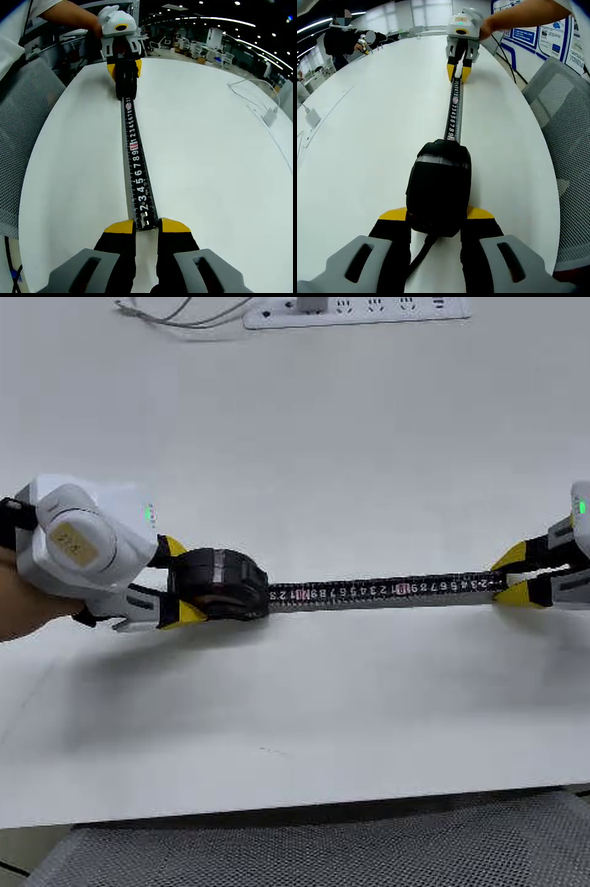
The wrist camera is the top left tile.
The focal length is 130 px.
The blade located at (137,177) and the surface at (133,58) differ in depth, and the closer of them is the blade located at (137,177).
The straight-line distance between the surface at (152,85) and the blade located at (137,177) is 26.1 centimetres.
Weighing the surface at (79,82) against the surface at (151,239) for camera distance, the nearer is the surface at (151,239).
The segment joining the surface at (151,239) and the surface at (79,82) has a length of 42.8 centimetres.
